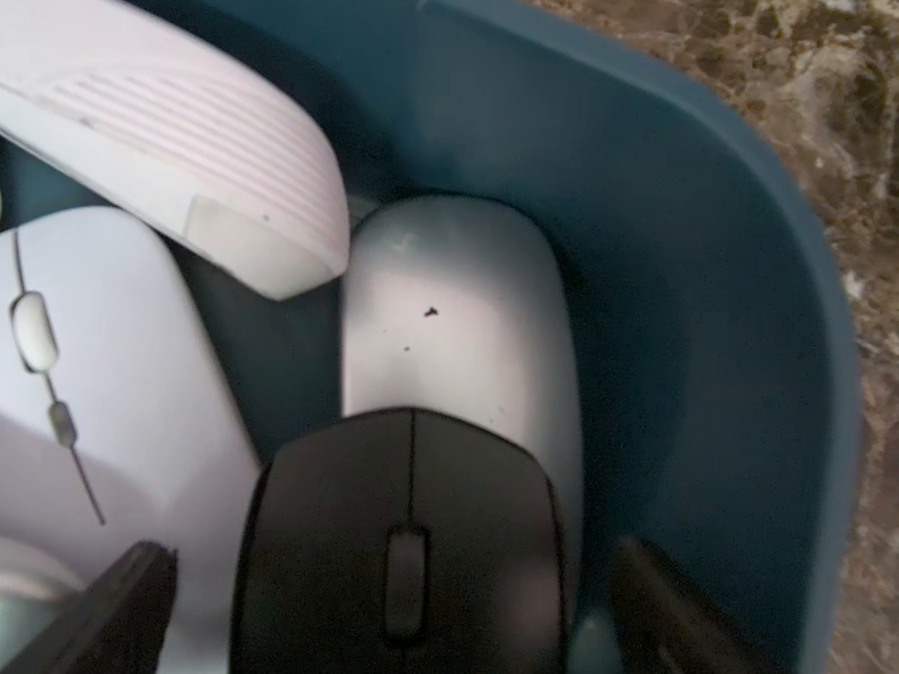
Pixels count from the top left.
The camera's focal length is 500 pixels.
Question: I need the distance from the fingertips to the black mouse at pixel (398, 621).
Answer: roughly 17 mm

